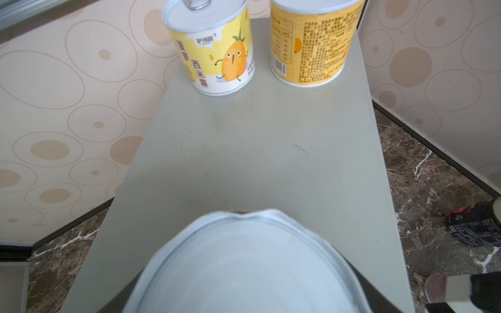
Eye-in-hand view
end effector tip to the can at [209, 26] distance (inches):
5.9
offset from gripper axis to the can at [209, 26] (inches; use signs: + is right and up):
[-1.1, 4.3]
